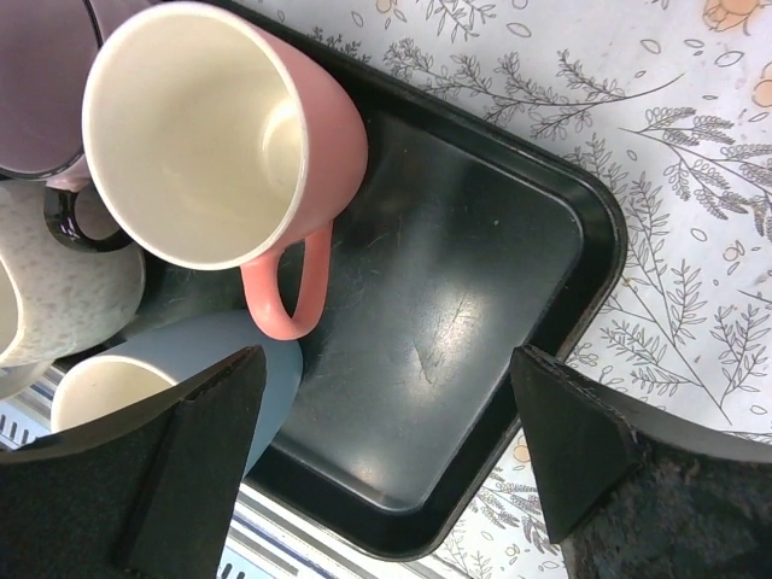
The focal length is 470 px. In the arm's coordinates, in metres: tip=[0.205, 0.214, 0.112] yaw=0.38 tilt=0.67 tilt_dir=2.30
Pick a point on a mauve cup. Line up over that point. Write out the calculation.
Mauve cup: at (52, 39)
Going straight down, the gripper lands at: (442, 283)
Error right in the picture ≈ -0.173 m
Error up in the picture ≈ 0.116 m
Picture right, in the arm's axes = (cos(yaw), sin(yaw)) = (cos(0.38), sin(0.38)) = (0.929, 0.371)
Picture up, in the arm's axes = (-sin(yaw), cos(yaw)) = (-0.371, 0.929)
Move = error right * picture right + error up * picture up = -0.173 * (0.929, 0.371) + 0.116 * (-0.371, 0.929) = (-0.204, 0.044) m
Target = tip + move = (0.205, 0.214) + (-0.204, 0.044) = (0.001, 0.258) m
Distance to move = sqrt((-0.204)^2 + 0.044^2) = 0.209 m
Lined up to begin with (within 0.02 m)? 0.209 >= 0.02, so no
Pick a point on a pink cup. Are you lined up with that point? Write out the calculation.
Pink cup: at (226, 144)
Going straight down, the gripper lands at: (442, 283)
Error right in the picture ≈ -0.095 m
Error up in the picture ≈ 0.069 m
Picture right, in the arm's axes = (cos(yaw), sin(yaw)) = (cos(0.38), sin(0.38)) = (0.929, 0.371)
Picture up, in the arm's axes = (-sin(yaw), cos(yaw)) = (-0.371, 0.929)
Move = error right * picture right + error up * picture up = -0.095 * (0.929, 0.371) + 0.069 * (-0.371, 0.929) = (-0.114, 0.029) m
Target = tip + move = (0.205, 0.214) + (-0.114, 0.029) = (0.091, 0.243) m
Distance to move = sqrt((-0.114)^2 + 0.029^2) = 0.118 m
Lined up (within 0.02 m)? 0.118 >= 0.02, so no
